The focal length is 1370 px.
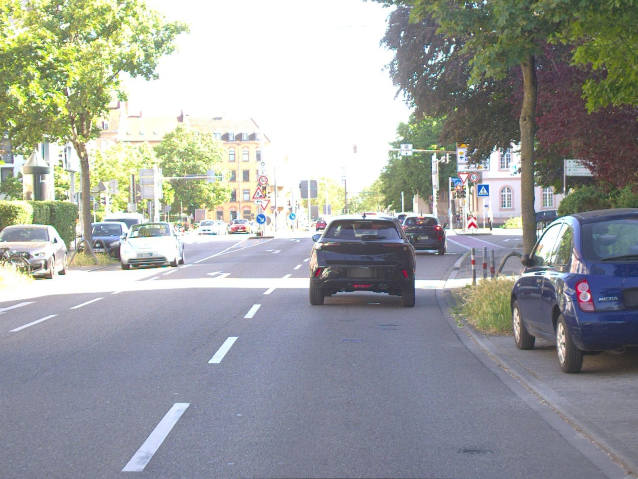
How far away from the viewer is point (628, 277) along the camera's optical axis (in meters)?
12.5

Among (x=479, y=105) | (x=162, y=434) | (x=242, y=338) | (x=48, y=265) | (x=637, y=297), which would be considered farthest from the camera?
(x=479, y=105)

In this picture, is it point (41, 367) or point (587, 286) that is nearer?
point (587, 286)

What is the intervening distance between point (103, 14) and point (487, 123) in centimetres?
1547

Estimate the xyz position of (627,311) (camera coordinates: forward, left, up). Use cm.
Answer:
(1245, -282, -65)

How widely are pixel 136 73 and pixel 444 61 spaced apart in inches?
443

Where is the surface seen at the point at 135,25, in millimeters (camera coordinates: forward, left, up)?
(46946, 6300, 7278)

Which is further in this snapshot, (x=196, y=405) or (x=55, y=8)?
(x=55, y=8)

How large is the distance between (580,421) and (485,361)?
4480mm

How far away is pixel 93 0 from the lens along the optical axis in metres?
46.0

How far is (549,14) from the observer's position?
1693 cm

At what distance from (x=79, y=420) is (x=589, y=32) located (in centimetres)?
1312

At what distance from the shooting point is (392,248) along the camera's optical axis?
71.9 feet

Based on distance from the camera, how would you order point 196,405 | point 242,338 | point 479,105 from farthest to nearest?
point 479,105, point 242,338, point 196,405

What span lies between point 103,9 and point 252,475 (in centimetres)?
3727

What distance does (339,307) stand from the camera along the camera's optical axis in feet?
73.7

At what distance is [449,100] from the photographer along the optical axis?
49.7 m

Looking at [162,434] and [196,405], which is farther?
[196,405]

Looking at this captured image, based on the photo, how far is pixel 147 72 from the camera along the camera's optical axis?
45.9m

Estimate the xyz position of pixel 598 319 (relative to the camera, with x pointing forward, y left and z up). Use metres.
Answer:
(12.46, -2.56, -0.73)

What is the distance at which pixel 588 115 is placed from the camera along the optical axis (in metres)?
26.2

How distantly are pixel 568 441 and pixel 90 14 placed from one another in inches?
1442

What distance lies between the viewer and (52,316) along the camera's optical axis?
2121 centimetres
